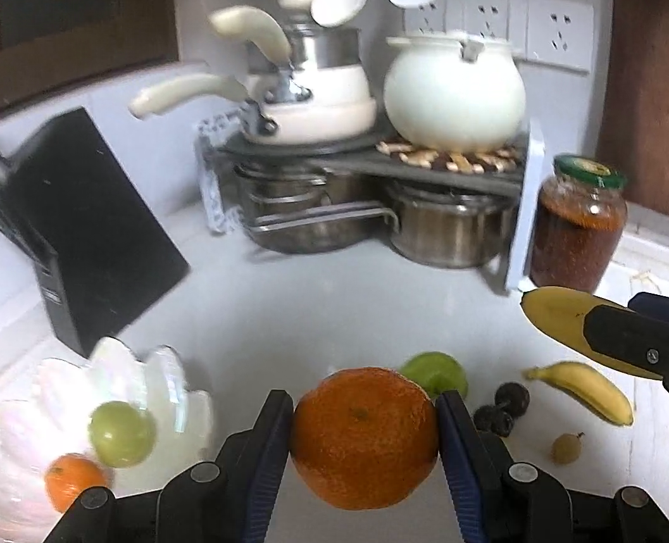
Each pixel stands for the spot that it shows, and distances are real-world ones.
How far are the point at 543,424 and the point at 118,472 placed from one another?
32.2 centimetres

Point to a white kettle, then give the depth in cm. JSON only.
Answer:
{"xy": [454, 87], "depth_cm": 33.1}

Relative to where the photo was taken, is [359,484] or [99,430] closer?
[359,484]

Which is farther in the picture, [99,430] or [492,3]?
[492,3]

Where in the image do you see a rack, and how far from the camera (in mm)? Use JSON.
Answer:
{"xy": [357, 158], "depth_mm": 390}

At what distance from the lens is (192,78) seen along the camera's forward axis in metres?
0.307

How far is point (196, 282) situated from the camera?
1.448ft

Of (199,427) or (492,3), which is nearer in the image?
(199,427)

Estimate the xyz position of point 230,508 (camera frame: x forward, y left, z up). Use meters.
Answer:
(0.066, 0.022, -0.047)

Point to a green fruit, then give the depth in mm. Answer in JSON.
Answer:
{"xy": [123, 433], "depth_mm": 217}

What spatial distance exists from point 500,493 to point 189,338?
34.3cm

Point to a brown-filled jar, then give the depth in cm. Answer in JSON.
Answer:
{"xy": [577, 226], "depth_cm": 31.8}

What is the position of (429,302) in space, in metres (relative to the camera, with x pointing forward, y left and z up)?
(0.384, -0.096, -0.031)

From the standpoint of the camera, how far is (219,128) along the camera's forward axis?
0.466 m

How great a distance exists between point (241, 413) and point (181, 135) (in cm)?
38.8

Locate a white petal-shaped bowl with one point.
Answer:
(19,483)

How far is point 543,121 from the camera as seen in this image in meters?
0.420

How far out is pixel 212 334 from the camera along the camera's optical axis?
362 millimetres

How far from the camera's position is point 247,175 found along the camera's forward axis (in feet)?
1.469

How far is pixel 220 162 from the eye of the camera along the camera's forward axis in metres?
0.475

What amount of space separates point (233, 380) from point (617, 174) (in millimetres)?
414

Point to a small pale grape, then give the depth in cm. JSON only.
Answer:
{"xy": [566, 449], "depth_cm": 21.0}

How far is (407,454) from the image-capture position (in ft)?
0.303
